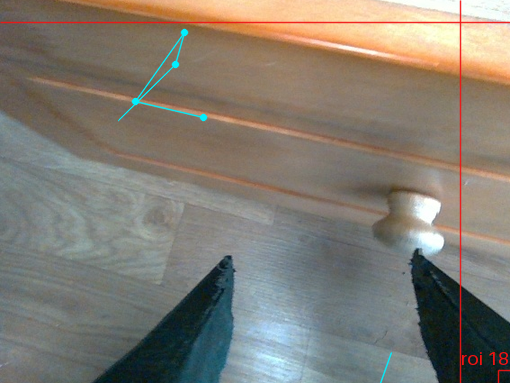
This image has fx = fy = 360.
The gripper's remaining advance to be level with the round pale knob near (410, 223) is 2 cm.
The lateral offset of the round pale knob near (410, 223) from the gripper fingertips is 3 cm to the right.
